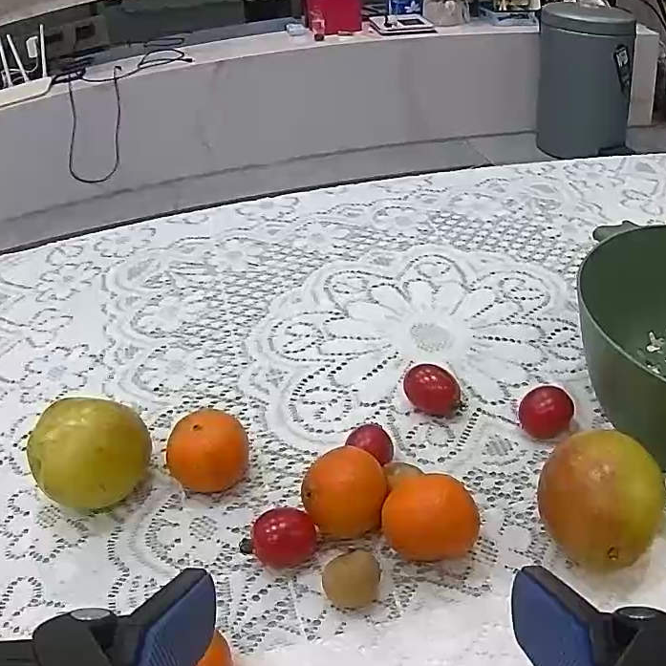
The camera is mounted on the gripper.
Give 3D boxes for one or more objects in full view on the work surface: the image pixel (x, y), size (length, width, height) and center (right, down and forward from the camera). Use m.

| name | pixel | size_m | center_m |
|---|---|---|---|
| orange fruit | [426, 517] | [0.042, 0.031, 0.041] | [0.046, 0.094, 0.330] |
| orange fruit | [344, 491] | [0.041, 0.033, 0.040] | [0.006, 0.086, 0.349] |
| orange fruit | [206, 451] | [0.038, 0.037, 0.038] | [-0.067, 0.069, 0.384] |

